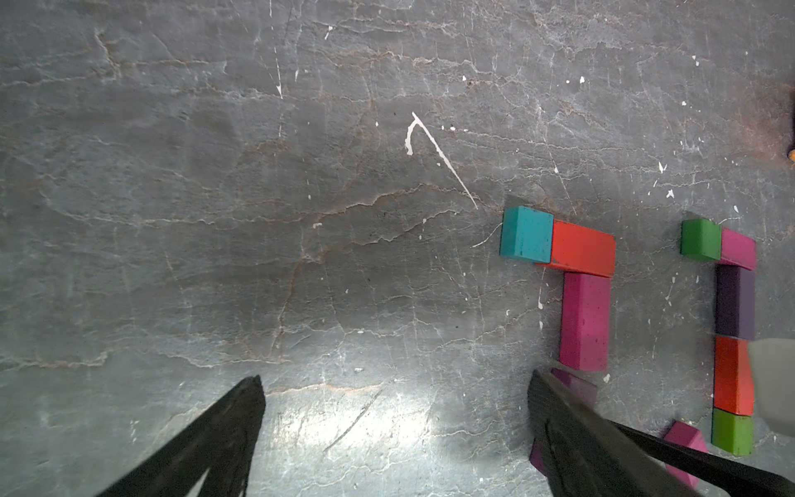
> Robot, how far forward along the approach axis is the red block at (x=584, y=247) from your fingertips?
105 millimetres
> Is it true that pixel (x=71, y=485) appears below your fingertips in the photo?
Yes
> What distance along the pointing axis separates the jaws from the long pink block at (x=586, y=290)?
92 millimetres
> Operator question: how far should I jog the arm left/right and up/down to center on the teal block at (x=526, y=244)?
82 millimetres right / 5 millimetres up
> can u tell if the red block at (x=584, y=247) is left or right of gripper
Right
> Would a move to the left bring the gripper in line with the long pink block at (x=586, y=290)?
No
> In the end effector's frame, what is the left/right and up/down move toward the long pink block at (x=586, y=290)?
131 millimetres right / 29 millimetres down
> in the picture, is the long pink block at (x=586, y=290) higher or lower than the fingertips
Higher
